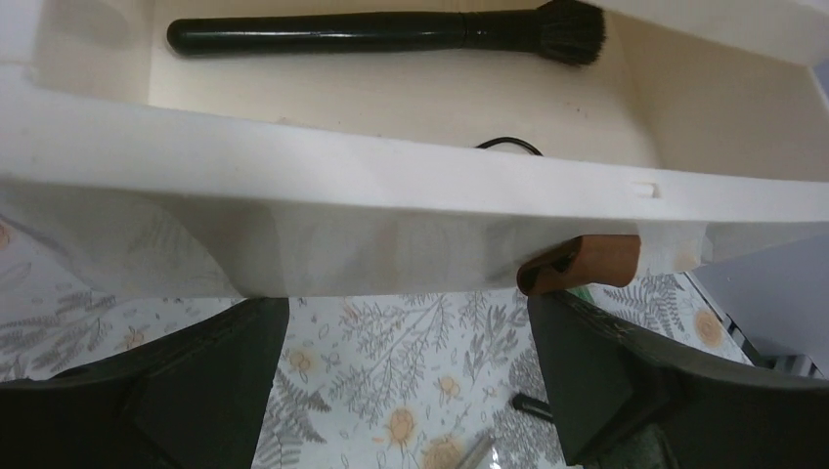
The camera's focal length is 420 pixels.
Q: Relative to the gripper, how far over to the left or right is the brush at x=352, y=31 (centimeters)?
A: 2.2 cm to the left.
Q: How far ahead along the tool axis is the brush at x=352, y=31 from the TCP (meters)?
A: Around 0.081 m.
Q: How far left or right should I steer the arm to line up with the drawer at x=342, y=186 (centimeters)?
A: 1.1 cm to the left.
